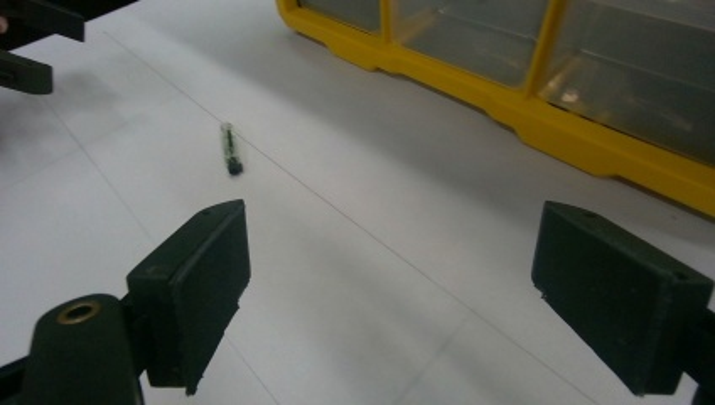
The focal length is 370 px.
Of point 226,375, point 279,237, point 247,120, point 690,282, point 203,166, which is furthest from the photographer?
point 247,120

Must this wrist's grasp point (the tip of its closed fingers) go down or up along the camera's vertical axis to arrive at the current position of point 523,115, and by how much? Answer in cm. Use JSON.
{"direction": "up", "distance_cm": 6.1}

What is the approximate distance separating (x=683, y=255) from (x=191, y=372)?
0.232 metres

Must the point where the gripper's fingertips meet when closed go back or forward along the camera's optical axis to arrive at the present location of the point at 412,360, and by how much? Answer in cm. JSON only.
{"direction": "forward", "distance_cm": 5.9}

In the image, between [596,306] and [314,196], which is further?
[314,196]

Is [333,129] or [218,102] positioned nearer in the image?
[333,129]

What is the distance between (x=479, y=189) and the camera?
0.748 ft

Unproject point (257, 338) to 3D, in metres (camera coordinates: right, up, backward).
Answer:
(-0.051, -0.069, -0.186)

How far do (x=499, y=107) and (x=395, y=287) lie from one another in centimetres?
14.0

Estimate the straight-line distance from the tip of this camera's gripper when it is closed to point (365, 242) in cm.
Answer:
10.3

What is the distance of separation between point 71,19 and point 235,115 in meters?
0.165

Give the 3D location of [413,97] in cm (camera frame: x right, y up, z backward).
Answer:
(4.5, 8.3, -29.1)

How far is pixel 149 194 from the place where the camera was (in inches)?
10.05

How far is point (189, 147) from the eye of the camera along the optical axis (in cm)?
28.2

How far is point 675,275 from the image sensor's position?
63mm

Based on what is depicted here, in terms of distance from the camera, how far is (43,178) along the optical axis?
0.276m

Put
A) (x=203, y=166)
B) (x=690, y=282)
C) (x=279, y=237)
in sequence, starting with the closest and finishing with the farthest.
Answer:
(x=690, y=282), (x=279, y=237), (x=203, y=166)

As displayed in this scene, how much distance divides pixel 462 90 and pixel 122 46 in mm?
369

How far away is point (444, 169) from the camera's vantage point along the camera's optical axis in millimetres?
242

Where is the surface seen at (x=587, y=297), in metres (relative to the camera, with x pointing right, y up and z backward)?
(0.051, -0.021, -0.080)

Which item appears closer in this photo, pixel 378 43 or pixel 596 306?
pixel 596 306

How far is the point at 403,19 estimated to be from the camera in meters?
0.271

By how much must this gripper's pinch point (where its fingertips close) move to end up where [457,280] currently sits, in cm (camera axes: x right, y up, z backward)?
(4.4, -3.5, -8.1)

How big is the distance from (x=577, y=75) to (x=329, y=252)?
174 millimetres

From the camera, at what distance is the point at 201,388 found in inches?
6.78

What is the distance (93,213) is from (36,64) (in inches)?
4.31

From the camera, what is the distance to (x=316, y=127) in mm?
282
